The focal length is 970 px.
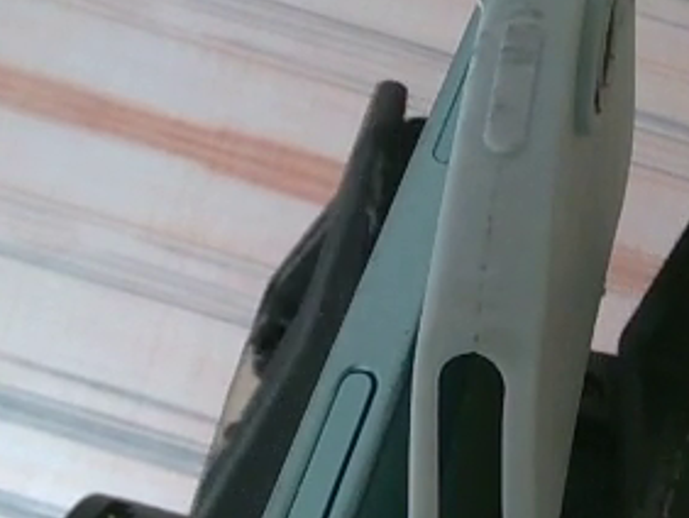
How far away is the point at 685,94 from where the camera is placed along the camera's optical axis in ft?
2.314

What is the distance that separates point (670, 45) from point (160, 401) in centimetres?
46.5

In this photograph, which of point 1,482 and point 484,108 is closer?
point 484,108

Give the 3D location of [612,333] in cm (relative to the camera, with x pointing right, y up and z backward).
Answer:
(19.7, -5.5, -69.0)

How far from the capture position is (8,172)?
76.5 centimetres

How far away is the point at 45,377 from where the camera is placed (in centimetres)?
74.2

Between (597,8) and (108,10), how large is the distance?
72.0 cm

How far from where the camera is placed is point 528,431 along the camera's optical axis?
0.250 ft

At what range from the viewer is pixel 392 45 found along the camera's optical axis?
2.424ft

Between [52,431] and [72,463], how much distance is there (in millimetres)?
28

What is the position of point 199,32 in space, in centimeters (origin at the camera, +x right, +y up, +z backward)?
(-10.7, 16.9, -76.0)

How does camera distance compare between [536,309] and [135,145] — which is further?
[135,145]

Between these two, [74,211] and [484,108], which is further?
[74,211]

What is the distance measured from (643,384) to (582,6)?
9.0 centimetres

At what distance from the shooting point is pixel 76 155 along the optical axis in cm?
76.0

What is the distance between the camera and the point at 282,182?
0.738m

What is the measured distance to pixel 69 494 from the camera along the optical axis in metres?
0.728

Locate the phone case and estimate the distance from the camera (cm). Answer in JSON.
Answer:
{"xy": [514, 357], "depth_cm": 7.9}
